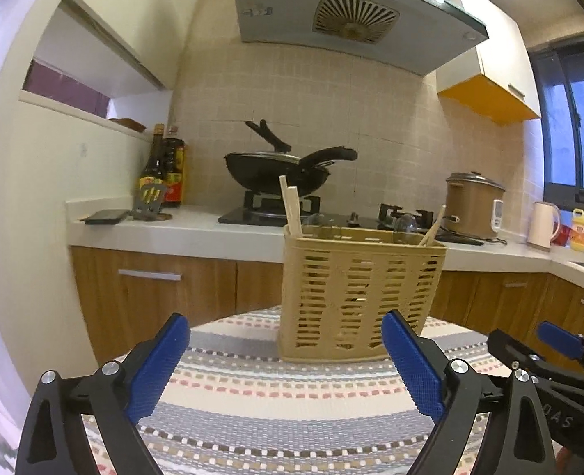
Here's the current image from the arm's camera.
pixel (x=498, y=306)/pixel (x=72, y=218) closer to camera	pixel (x=72, y=218)
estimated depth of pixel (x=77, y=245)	15.5in
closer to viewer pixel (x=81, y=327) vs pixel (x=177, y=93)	pixel (x=81, y=327)
